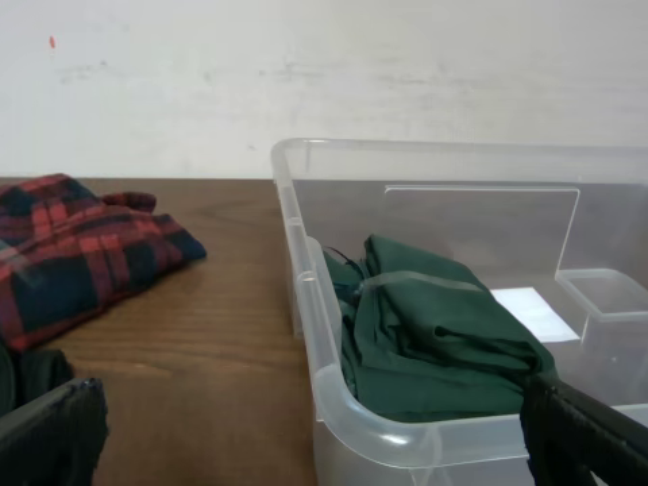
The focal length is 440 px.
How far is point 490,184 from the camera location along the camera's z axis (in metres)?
0.396

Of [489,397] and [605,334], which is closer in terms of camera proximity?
[489,397]

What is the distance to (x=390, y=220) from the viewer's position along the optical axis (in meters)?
0.398

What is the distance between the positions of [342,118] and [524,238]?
28.1 cm

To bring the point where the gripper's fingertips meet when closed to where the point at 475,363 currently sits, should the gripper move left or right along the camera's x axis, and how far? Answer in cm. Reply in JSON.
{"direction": "right", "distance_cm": 9.5}

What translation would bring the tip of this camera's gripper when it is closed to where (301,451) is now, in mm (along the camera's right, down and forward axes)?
(-9, 97, 178)

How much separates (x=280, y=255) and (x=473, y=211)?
194 mm

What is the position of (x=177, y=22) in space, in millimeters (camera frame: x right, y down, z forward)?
(-169, -255, 497)

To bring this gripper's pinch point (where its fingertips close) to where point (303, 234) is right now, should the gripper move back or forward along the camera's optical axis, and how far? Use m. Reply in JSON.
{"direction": "forward", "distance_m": 0.140}

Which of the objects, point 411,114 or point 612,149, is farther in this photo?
point 411,114

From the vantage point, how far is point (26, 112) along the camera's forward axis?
52.2cm

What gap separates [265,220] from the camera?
0.521 metres

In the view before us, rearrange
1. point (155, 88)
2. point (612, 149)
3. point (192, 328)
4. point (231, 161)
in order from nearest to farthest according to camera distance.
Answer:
point (192, 328)
point (612, 149)
point (155, 88)
point (231, 161)

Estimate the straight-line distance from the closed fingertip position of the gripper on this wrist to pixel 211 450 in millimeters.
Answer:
206

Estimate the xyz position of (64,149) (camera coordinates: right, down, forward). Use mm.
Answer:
(-338, -122, 552)

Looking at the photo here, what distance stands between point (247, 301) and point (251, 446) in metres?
0.142

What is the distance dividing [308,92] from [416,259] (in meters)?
0.325

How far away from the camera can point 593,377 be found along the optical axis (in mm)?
342

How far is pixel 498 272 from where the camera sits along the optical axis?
0.448 metres

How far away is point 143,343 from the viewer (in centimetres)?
33.5

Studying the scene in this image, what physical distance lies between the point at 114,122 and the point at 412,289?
456mm

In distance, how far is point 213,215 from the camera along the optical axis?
519 millimetres

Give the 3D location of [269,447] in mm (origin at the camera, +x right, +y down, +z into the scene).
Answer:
(-35, 128, 272)

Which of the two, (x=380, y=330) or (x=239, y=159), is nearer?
(x=380, y=330)

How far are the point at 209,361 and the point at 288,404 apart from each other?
7.0cm

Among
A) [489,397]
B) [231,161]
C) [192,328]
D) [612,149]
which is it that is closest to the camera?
[489,397]

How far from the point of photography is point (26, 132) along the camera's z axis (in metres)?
0.534
